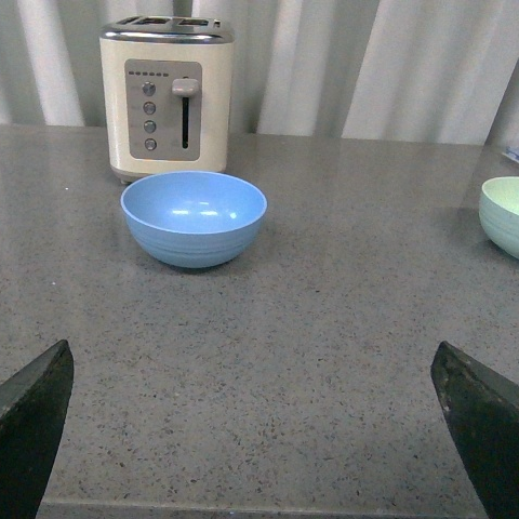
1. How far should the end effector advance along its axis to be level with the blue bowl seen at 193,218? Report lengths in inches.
13.6
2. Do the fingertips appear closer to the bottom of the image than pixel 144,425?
no
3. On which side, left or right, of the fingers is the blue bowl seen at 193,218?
left
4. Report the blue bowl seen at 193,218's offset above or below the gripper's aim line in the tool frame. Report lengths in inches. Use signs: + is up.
-4.6
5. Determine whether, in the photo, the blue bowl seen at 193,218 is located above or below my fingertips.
above
